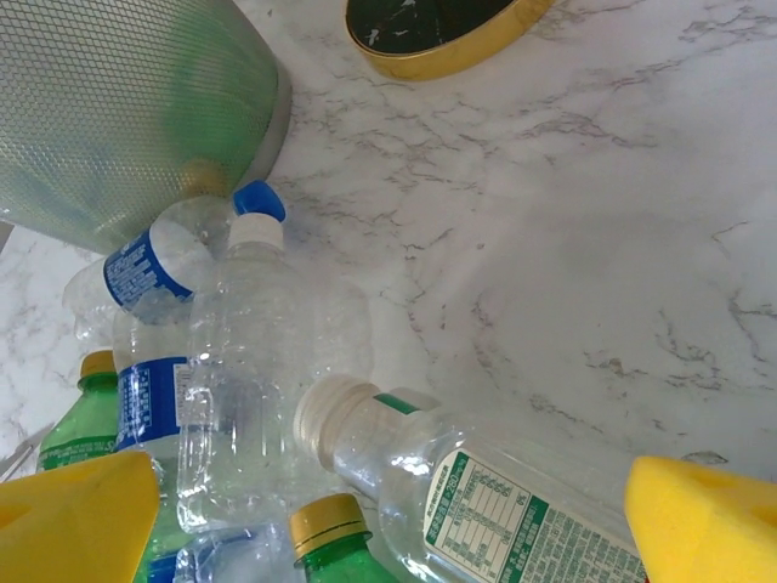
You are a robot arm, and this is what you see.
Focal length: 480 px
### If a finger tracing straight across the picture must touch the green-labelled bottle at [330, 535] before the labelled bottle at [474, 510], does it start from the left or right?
left

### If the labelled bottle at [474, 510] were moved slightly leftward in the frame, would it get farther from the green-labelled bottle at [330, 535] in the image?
no

